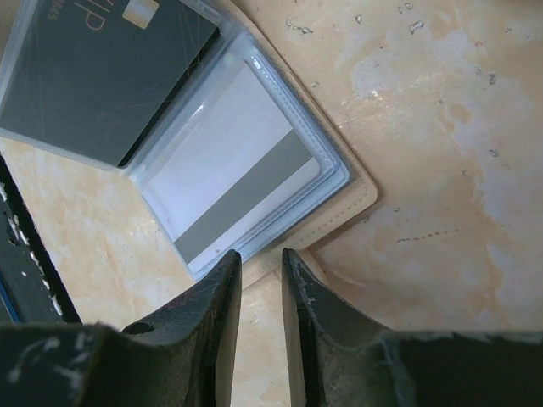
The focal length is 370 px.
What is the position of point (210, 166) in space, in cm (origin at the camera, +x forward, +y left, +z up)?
(15.8, 2.6, 1.6)

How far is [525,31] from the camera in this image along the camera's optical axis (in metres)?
0.103

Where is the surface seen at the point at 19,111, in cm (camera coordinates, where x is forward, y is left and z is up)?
(14.3, 9.9, 3.6)

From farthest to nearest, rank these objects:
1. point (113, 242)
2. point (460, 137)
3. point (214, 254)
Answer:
point (113, 242)
point (214, 254)
point (460, 137)

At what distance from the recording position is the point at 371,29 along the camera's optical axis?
12.2 cm

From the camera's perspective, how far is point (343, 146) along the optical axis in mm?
135

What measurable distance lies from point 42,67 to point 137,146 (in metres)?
0.051

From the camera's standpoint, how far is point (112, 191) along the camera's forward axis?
20.7 centimetres

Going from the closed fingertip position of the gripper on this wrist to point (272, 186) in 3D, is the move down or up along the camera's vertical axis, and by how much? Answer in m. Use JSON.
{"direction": "up", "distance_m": 0.028}

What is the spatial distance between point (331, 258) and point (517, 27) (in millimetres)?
98

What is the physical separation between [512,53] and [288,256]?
3.67 inches

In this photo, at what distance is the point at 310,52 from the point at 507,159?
0.075 metres

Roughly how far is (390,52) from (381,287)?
0.085 meters

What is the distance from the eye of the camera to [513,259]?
119 millimetres

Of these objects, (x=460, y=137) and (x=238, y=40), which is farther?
(x=238, y=40)

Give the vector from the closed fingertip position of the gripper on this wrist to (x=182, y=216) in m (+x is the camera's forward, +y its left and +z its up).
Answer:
(0.024, 0.037, 0.015)

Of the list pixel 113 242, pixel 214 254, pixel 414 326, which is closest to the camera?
pixel 414 326

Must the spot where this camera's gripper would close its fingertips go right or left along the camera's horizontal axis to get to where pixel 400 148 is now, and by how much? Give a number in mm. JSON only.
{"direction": "right", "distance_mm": 49}

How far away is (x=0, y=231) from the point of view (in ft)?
0.916

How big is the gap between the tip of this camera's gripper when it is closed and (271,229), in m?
0.012

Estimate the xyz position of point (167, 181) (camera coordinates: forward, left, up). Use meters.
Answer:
(0.173, 0.049, 0.010)

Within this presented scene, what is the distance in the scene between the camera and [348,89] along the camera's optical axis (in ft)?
0.429

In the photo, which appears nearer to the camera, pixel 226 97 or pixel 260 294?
pixel 226 97

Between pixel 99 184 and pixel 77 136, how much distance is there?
5.8 centimetres

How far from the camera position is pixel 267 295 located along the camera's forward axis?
171 mm

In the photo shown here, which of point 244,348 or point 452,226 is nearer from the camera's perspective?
point 452,226

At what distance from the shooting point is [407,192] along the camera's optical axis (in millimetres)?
130
